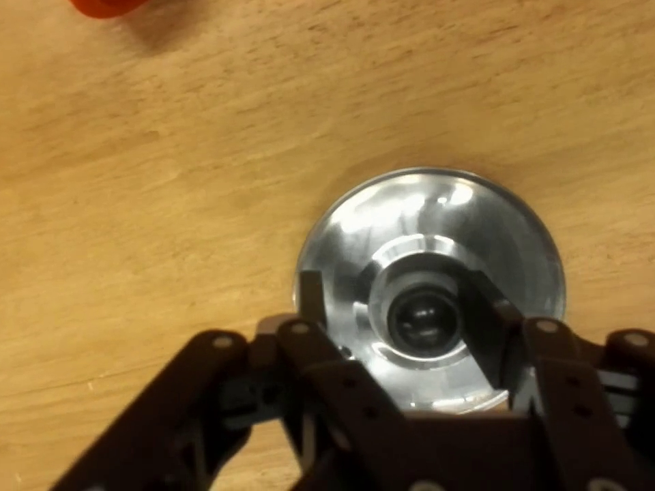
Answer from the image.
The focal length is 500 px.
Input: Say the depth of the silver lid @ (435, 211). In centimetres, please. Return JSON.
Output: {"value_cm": 17}
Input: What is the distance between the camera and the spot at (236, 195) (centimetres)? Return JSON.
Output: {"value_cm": 20}
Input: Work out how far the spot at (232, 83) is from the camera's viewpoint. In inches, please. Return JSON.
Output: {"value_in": 7}
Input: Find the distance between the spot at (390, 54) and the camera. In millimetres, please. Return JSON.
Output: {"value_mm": 178}
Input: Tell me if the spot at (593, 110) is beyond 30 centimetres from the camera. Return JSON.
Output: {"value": false}
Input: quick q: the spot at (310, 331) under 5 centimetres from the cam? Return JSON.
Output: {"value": false}
